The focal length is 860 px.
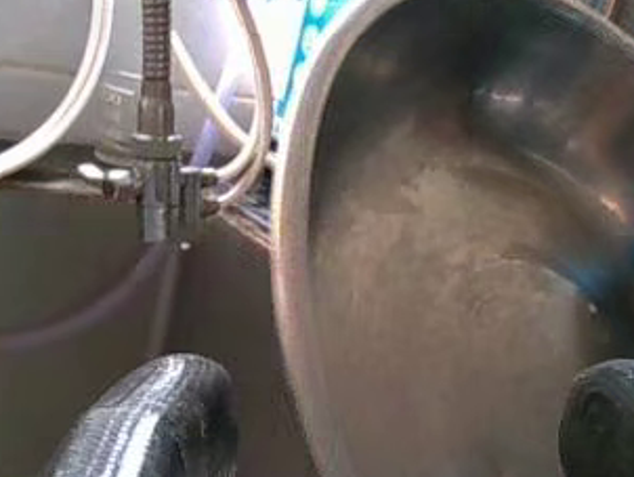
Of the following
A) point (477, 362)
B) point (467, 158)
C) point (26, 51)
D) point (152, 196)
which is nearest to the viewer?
point (477, 362)

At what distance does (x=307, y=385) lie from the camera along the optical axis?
10.4 centimetres

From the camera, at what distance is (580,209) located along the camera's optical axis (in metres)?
0.226

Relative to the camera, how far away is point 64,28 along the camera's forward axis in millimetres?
536

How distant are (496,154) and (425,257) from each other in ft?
0.149

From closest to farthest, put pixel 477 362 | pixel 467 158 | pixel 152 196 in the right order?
1. pixel 477 362
2. pixel 467 158
3. pixel 152 196

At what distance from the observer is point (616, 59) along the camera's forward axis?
22.6 centimetres

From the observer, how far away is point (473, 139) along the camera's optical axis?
0.208 m

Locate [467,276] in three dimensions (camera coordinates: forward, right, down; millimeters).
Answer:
(189, 34, 9)

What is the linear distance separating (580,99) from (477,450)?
109 mm

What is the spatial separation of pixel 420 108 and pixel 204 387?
0.391ft

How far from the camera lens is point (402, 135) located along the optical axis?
7.40 inches

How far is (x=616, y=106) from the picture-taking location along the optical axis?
23.0 cm

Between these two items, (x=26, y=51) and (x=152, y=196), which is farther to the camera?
(x=26, y=51)

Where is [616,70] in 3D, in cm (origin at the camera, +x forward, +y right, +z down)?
(22.7, 8.0, -4.5)

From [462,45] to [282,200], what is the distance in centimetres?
9.8

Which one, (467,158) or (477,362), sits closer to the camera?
(477,362)

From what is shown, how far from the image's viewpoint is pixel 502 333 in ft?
0.615

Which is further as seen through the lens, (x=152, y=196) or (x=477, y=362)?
(x=152, y=196)

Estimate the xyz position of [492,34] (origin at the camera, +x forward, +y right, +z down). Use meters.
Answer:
(0.205, 0.042, -0.048)

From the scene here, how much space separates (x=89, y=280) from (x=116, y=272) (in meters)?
0.019

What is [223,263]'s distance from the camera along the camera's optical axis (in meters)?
0.535

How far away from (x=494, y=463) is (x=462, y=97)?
9.0cm
